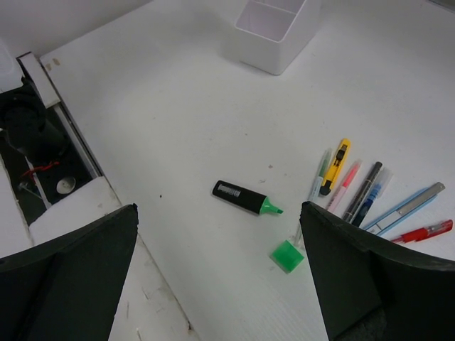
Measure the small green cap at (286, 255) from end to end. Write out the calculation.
True size ≈ 3.1 cm
Edges: (278, 247), (296, 266)
Apparent size = √((296 - 278)² + (266 - 247)²) = 26 px
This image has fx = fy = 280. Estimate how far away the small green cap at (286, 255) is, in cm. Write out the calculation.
Depth = focal length × true size / apparent size = 280 × 3.1 / 26 = 33.4 cm
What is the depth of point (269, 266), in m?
0.34
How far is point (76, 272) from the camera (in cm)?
8.9
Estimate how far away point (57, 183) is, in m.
0.44
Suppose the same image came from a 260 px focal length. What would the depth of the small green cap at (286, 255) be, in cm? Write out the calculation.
Depth = focal length × true size / apparent size = 260 × 3.1 / 26 = 31.0 cm
